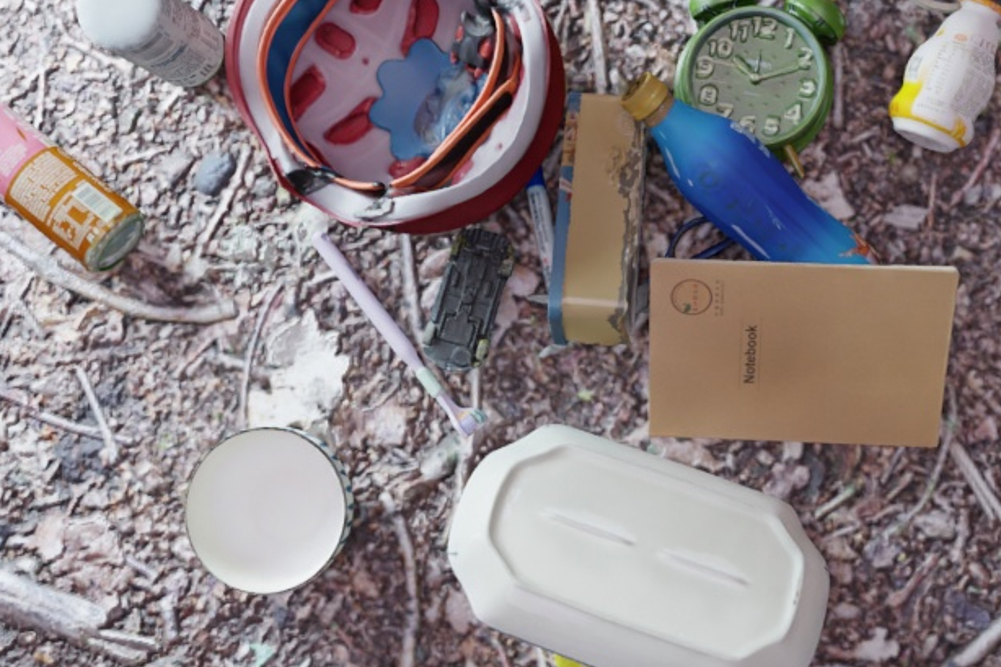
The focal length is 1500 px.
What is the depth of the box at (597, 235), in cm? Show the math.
Edges: (605, 94), (590, 344)
Real size ≈ 17.4 cm
Size in the image = √((605 - 590)² + (344 - 94)²) = 250 px
Depth = focal length · real size / size in the image = 1500 · 17.4 / 250 = 104.4 cm
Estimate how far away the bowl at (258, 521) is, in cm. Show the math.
Edges: (184, 510), (352, 510)
Real size ≈ 12.0 cm
Size in the image = 352 - 184 = 168 px
Depth = focal length · real size / size in the image = 1500 · 12.0 / 168 = 107.1 cm
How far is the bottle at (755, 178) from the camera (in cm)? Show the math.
Edges: (642, 76), (844, 265)
Real size ≈ 18.9 cm
Size in the image = √((844 - 642)² + (265 - 76)²) = 277 px
Depth = focal length · real size / size in the image = 1500 · 18.9 / 277 = 102.3 cm
